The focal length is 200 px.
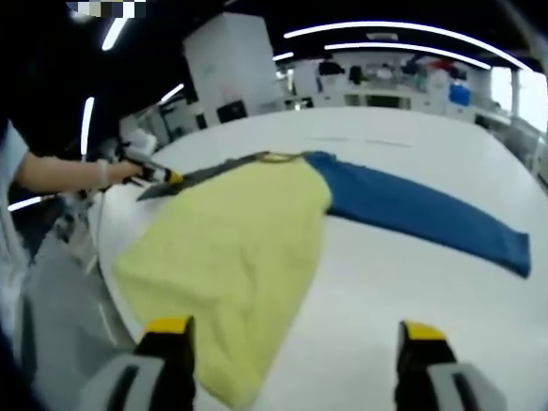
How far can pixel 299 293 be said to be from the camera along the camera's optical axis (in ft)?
0.544

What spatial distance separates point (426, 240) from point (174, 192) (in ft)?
1.793

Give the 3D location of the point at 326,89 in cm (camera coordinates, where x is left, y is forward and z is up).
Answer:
(-61.6, 212.3, 148.4)

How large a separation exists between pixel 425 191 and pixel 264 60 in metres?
3.453

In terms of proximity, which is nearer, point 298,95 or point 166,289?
point 166,289

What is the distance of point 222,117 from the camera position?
8.686ft

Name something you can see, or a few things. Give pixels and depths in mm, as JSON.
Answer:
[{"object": "blue sleeve", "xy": [425, 216], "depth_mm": 197}, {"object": "black sleeve", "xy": [218, 166], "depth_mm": 531}]

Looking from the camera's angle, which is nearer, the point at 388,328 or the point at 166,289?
the point at 388,328

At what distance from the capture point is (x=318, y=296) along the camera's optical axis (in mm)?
161

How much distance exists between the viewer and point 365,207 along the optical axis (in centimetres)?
24.0

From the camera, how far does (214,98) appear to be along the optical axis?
8.941ft

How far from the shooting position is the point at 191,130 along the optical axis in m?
4.550

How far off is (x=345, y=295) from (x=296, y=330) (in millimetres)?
54

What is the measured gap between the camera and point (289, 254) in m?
0.204

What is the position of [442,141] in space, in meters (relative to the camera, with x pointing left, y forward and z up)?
(-0.464, 0.387, 0.203)

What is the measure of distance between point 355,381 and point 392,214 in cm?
19.5

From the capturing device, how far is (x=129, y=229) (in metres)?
0.405

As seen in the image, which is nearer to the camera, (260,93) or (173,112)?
(260,93)
